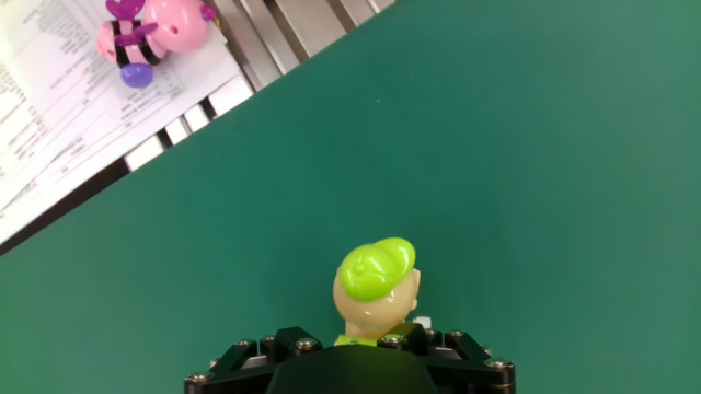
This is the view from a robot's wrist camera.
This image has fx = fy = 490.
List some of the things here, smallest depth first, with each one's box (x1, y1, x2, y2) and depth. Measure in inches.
pink bee toy: [96, 0, 216, 88], 13.6 in
white paper sheet: [0, 0, 240, 243], 15.5 in

